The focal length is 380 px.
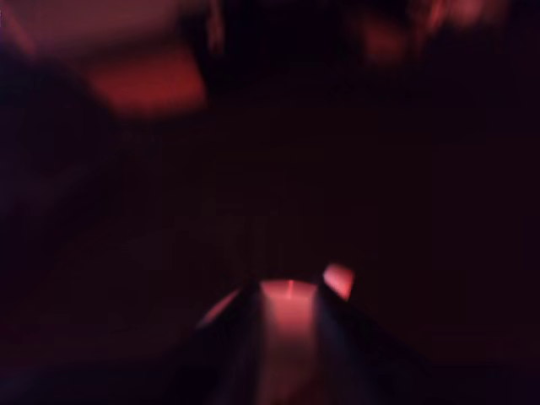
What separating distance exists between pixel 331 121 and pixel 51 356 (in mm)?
278

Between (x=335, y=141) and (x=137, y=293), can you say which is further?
(x=335, y=141)

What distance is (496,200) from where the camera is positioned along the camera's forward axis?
29.1 centimetres

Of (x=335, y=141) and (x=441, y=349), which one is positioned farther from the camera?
(x=335, y=141)

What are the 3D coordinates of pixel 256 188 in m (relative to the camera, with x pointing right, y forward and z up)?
(-0.013, 0.307, 0.014)

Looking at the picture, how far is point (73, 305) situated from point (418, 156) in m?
0.284

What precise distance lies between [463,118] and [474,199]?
91 millimetres

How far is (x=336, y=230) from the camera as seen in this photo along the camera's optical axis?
0.281m

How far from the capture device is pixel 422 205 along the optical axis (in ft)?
0.957

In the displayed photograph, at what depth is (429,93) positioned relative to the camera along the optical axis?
1.182ft

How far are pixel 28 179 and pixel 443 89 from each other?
1.207 ft

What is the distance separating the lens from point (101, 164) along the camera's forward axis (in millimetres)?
318

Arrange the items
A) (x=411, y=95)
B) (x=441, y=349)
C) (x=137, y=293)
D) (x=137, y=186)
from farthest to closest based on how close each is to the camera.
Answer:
(x=411, y=95)
(x=137, y=186)
(x=137, y=293)
(x=441, y=349)

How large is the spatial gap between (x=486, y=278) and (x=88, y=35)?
0.489 meters

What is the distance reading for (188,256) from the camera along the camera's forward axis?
0.894 feet

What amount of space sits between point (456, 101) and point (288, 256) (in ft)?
0.732

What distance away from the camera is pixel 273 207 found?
0.296m

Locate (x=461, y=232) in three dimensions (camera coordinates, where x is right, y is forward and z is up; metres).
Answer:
(0.136, 0.276, -0.019)

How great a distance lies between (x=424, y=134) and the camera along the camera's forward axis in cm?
33.5

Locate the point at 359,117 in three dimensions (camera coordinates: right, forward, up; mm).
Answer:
(79, 349, 81)

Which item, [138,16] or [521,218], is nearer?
[521,218]

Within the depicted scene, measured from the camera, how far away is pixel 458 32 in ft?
1.357

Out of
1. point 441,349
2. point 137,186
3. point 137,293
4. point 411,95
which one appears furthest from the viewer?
point 411,95
